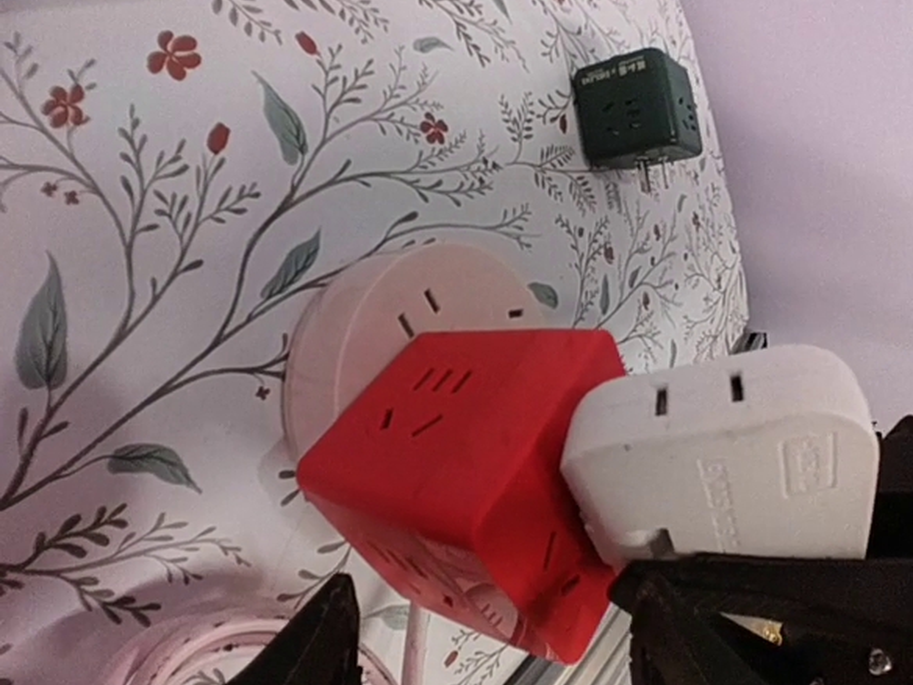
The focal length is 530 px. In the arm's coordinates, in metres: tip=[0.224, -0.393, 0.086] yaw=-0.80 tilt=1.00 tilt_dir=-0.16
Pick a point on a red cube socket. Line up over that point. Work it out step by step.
Red cube socket: at (435, 476)
Going straight down, the gripper lands at: (472, 596)
Error right in the picture ≈ -0.004 m
Error up in the picture ≈ 0.025 m
Picture right, in the arm's axes = (cos(yaw), sin(yaw)) = (cos(-0.80), sin(-0.80)) = (0.697, -0.717)
Picture up, in the arm's axes = (-sin(yaw), cos(yaw)) = (0.717, 0.697)
Move = error right × picture right + error up × picture up = -0.004 × (0.697, -0.717) + 0.025 × (0.717, 0.697) = (0.015, 0.020) m
New position = tip + move = (0.224, -0.393) + (0.015, 0.020) = (0.239, -0.373) m
Length of the move = √(0.015² + 0.020²) = 0.025 m
Already lined up (within 0.02 m)? 0.025 ≥ 0.02, so no
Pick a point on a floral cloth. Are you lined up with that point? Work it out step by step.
Floral cloth: at (227, 132)
Going straight down, the gripper lands at: (472, 596)
Error right in the picture ≈ -0.024 m
Error up in the picture ≈ 0.113 m
Picture right, in the arm's axes = (cos(yaw), sin(yaw)) = (cos(-0.80), sin(-0.80)) = (0.697, -0.717)
Picture up, in the arm's axes = (-sin(yaw), cos(yaw)) = (0.717, 0.697)
Move = error right × picture right + error up × picture up = -0.024 × (0.697, -0.717) + 0.113 × (0.717, 0.697) = (0.064, 0.096) m
New position = tip + move = (0.224, -0.393) + (0.064, 0.096) = (0.288, -0.297) m
Length of the move = √(0.064² + 0.096²) = 0.115 m
Lined up (within 0.02 m)? 0.115 ≥ 0.02, so no
